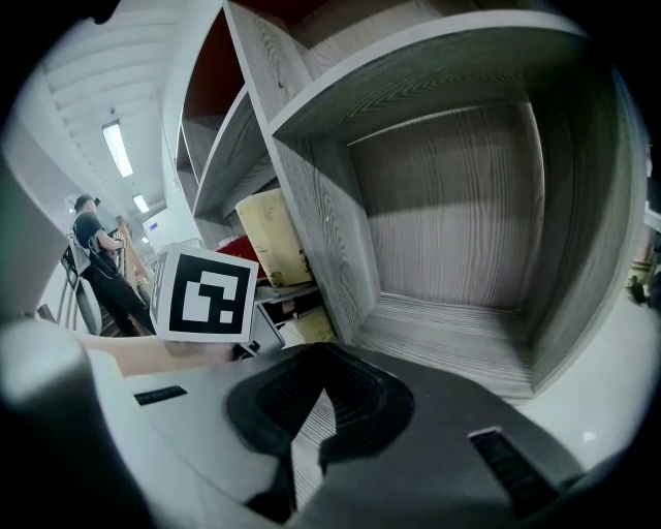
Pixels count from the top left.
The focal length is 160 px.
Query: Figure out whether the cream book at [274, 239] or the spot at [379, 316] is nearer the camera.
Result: the cream book at [274, 239]
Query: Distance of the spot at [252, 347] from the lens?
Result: roughly 113 mm
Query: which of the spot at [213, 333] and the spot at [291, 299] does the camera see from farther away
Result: the spot at [291, 299]
